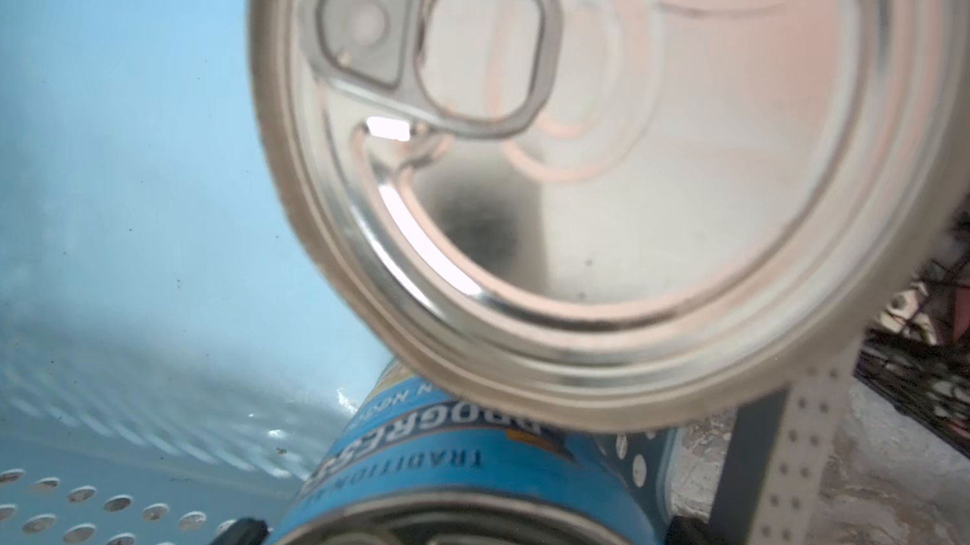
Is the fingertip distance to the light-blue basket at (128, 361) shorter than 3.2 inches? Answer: no
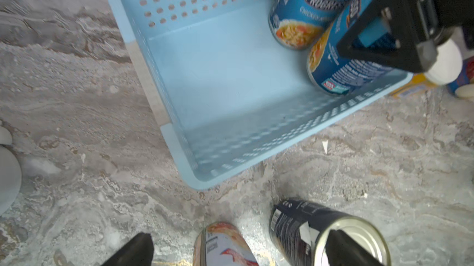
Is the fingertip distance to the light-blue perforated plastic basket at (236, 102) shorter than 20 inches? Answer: yes
